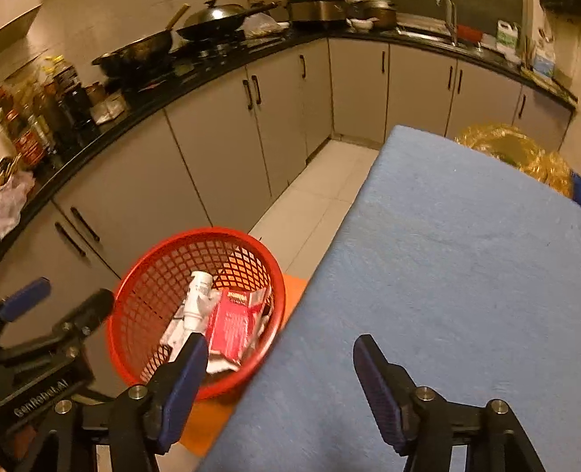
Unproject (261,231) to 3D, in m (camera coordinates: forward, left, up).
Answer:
(1.299, 0.136, 0.023)

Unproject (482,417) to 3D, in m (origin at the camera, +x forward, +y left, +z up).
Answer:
(0.059, -0.065, -0.057)

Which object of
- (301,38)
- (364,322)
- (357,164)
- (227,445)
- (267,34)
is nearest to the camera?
(227,445)

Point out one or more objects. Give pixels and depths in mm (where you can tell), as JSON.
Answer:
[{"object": "yellow bag", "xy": [512, 151]}, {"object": "basket", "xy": [161, 271], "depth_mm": 325}]

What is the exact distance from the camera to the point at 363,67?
130.2cm

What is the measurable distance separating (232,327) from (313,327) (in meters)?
0.09

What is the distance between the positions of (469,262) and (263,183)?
107.9 centimetres

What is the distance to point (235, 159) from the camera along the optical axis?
39.97 inches

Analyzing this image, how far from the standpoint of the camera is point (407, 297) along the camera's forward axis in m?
0.24

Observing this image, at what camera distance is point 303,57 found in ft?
3.74

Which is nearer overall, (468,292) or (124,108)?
(468,292)

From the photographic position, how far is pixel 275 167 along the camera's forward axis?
1.29 meters

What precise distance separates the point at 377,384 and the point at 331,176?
1513 millimetres

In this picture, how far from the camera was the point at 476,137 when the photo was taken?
0.74 m

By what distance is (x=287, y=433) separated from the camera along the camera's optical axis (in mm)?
172

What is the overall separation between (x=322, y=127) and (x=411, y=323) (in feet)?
5.12

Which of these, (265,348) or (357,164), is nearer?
(265,348)

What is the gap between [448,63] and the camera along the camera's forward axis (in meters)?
1.01
